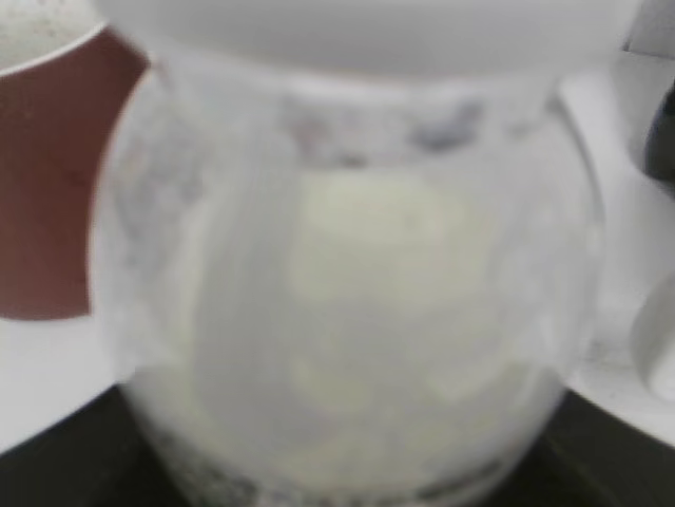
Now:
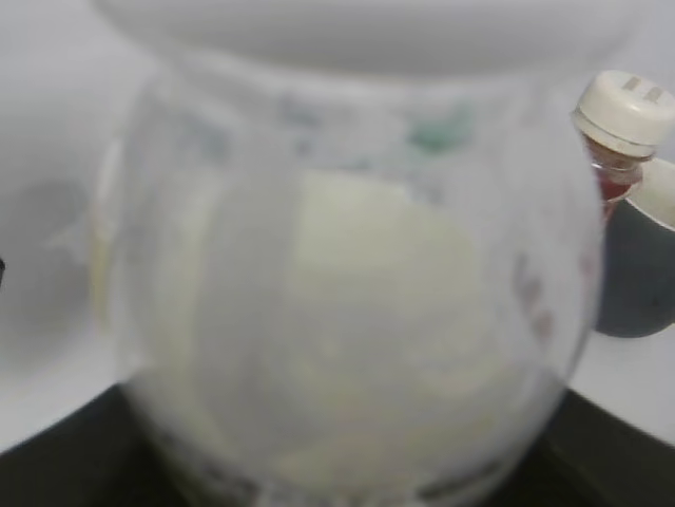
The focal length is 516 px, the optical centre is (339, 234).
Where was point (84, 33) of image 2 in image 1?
out of view
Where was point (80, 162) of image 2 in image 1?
out of view
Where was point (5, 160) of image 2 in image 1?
out of view
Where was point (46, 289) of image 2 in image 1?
out of view
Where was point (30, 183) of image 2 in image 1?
out of view
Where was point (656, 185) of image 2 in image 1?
out of view
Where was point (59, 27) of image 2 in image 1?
out of view
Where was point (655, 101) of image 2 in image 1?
out of view
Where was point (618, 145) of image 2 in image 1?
out of view
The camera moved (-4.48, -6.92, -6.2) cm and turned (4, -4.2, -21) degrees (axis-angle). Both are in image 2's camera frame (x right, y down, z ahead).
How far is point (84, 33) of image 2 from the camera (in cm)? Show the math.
In image 1: out of view, so can't triangulate
Depth ≈ 41.7 cm
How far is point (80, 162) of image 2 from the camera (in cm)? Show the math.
In image 1: out of view, so can't triangulate
Depth ≈ 31.6 cm
